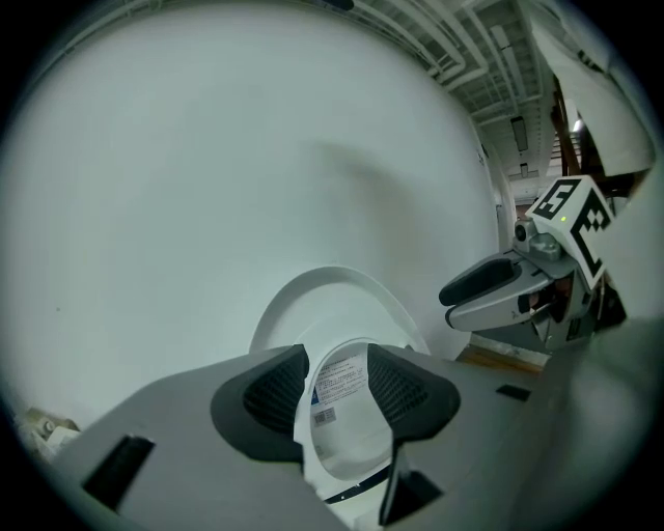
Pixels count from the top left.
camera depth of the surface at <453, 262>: 25.3 inches
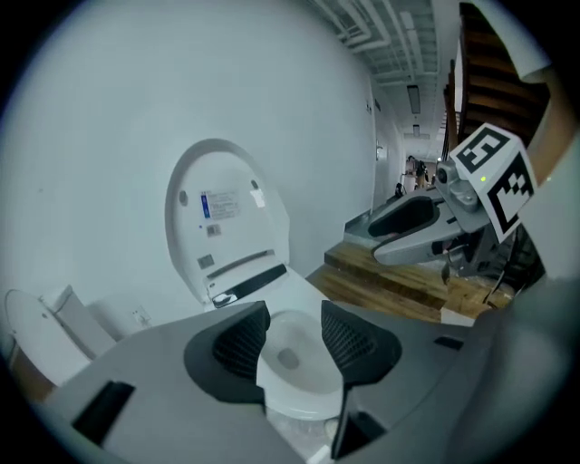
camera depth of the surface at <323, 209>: 40.5 inches
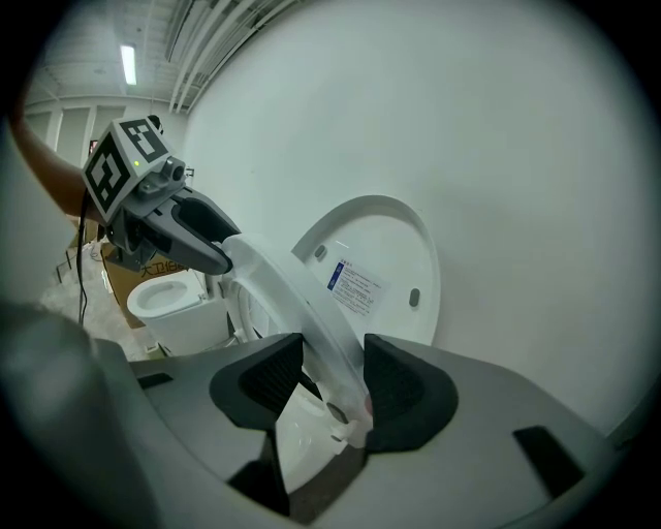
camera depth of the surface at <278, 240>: 25.3 inches
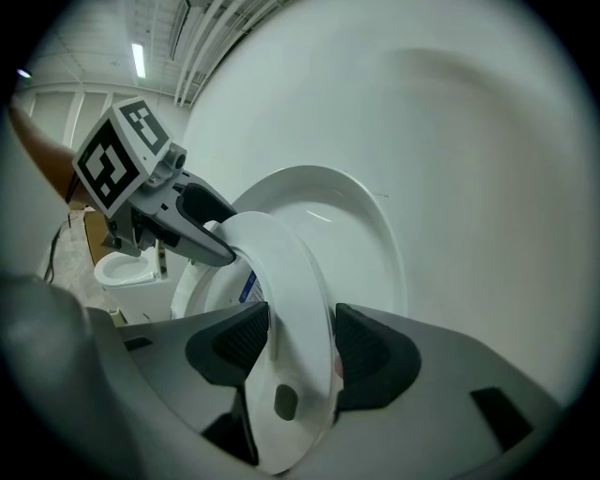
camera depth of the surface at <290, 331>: 3.9 inches
